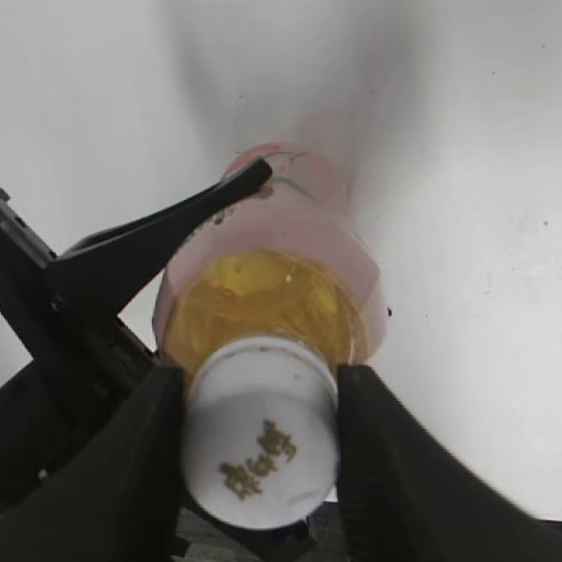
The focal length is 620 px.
What is the distance that the fingertips are from the cap at [260, 437]? Measure in mm. 11 millimeters
